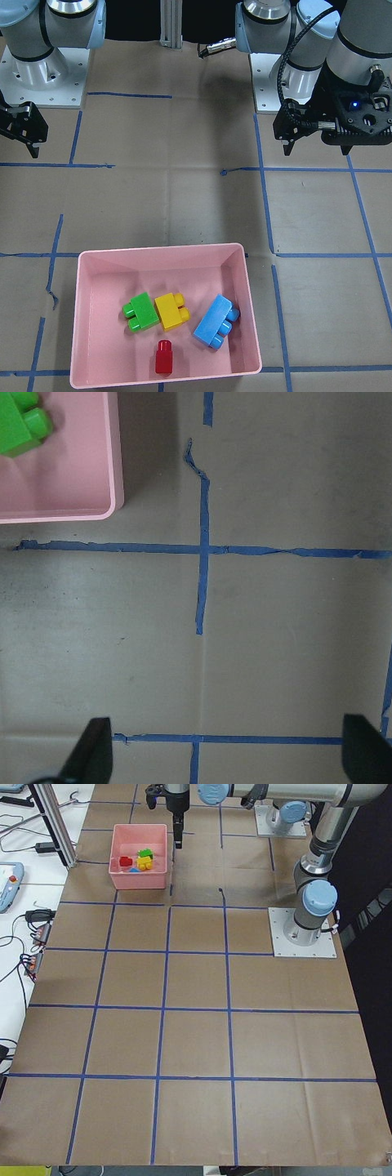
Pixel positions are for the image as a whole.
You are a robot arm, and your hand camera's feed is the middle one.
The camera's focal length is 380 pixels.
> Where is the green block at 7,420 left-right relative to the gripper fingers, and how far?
In the left-right direction, the green block at 7,420 is displaced from the claw by 201 millimetres left.
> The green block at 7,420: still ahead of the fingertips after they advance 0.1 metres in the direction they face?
yes
